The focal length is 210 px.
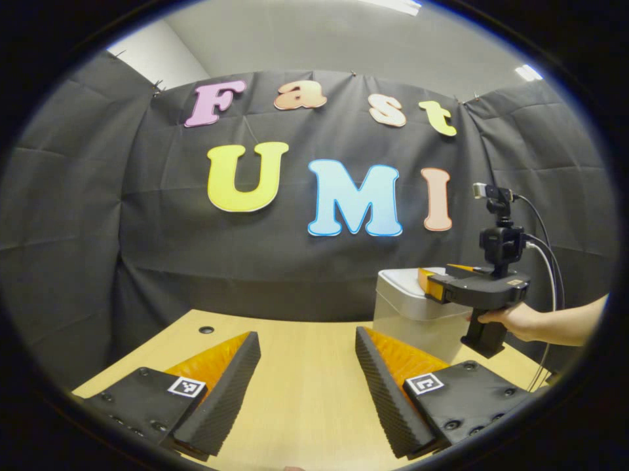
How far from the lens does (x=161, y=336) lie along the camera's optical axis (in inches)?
21.77

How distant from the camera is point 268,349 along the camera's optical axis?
60.7 cm

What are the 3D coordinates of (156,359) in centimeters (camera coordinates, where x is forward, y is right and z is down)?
(41.2, -50.0, 45.2)

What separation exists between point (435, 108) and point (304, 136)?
0.836 m

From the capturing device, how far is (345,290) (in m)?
0.844

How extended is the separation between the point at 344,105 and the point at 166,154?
0.919 metres

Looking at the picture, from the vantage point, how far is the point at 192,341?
57.6cm

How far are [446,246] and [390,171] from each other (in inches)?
19.02

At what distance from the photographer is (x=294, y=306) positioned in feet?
2.768

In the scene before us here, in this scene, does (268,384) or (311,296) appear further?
(311,296)

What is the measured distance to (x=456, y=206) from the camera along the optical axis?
861mm

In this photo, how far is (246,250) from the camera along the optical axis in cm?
81.6

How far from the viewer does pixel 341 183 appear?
830mm

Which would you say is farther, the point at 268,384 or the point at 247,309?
the point at 247,309

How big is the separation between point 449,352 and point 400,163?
0.857 metres

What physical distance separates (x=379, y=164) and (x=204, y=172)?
2.541ft

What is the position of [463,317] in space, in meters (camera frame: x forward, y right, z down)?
(0.345, 0.334, 0.201)

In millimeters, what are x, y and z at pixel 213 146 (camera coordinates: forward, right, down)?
(800, -452, -470)

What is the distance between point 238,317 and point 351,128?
1110 millimetres

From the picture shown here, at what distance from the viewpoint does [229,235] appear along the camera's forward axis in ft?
2.655

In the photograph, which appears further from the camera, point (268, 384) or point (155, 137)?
point (155, 137)
